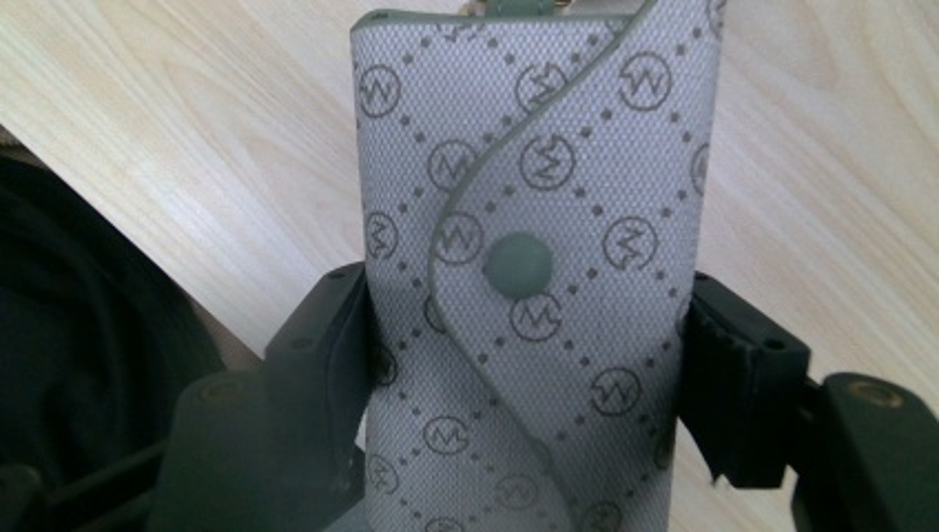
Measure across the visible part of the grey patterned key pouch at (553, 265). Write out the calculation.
Real span ≈ 5.3 cm
Opposite edges: (368, 265), (694, 265)
Apparent span = 694 - 368 = 326 px
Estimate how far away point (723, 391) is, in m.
0.074
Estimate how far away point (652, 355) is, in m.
0.078
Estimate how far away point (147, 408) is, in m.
0.275
